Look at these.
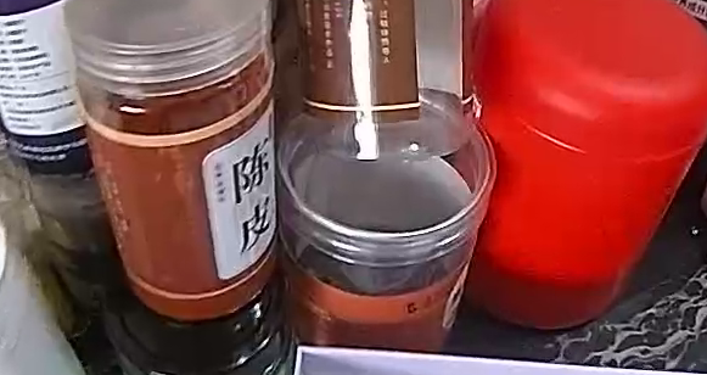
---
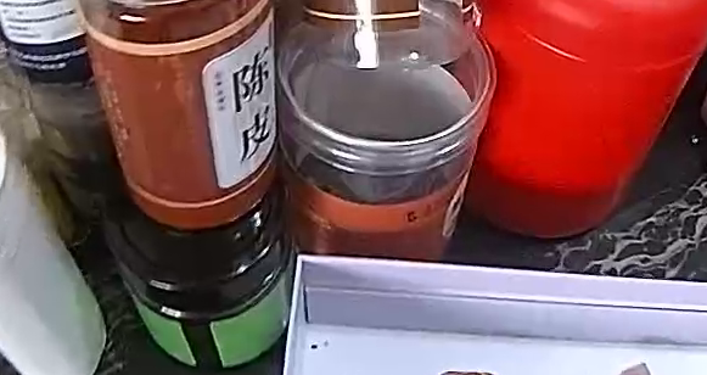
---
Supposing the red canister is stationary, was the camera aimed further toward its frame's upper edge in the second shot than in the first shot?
no
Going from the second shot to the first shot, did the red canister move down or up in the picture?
down
